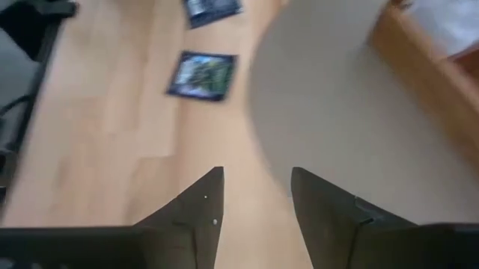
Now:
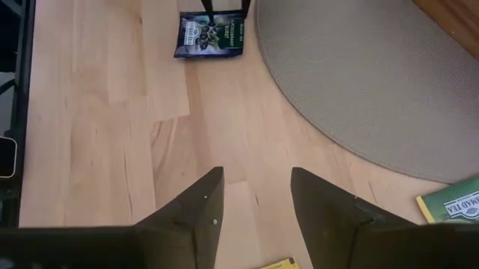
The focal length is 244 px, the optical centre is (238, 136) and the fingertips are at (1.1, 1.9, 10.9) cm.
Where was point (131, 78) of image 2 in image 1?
[126, 111]
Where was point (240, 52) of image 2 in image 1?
[227, 98]
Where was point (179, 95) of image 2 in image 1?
[165, 133]
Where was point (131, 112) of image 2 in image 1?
[118, 145]
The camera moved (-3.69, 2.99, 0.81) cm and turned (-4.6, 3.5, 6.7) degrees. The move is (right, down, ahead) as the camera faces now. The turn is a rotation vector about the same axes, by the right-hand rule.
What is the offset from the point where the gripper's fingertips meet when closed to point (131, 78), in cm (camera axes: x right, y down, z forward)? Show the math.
Match in image 1: (126, 111)
Lens distortion: small
Without the rotation = (126, 111) rotated by (4.6, -3.5, -6.7) degrees = (103, 105)
Shift in x = 103 - 131 = -28 px
Pixels from centre = 103 - 238 = -135 px
Depth = (focal length * move right - pixels from centre * move ahead) / shift = (244 * (-3.69) - (-135) * 0.81) / (-28) = (-900.36 - (-109.35)) / (-28) = -791.01 / (-28) = 28.3 cm
Right of the camera = (x - centre x) * depth / focal length = (131 - 238) * 28.3 / 244 = -12.4 cm
Down from the camera = (y - centre y) * depth / focal length = (78 - 136) * 28.3 / 244 = -6.7 cm
Offset = (right, down, depth) - fingertips = (-12.4, -6.7, 28.3) - (1.1, 1.9, 10.9) = (-13.5, -8.6, 17.4) cm
Between the fingers? no
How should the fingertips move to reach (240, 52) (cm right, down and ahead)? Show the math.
Match in image 1: (227, 98)
Lens distortion: small
Without the rotation = (227, 98) rotated by (4.6, -3.5, -6.7) degrees = (206, 80)
Shift in x = 206 - 240 = -34 px
Pixels from centre = 206 - 238 = -32 px
Depth = (focal length * move right - pixels from centre * move ahead) / shift = (244 * (-3.69) - (-32) * 0.81) / (-34) = (-900.36 - (-25.92)) / (-34) = -874.44 / (-34) = 25.7 cm
Right of the camera = (x - centre x) * depth / focal length = (240 - 238) * 25.7 / 244 = 0.2 cm
Down from the camera = (y - centre y) * depth / focal length = (52 - 136) * 25.7 / 244 = -8.8 cm
Offset = (right, down, depth) - fingertips = (0.2, -8.8, 25.7) - (1.1, 1.9, 10.9) = (-0.9, -10.7, 14.8) cm
Between the fingers? no
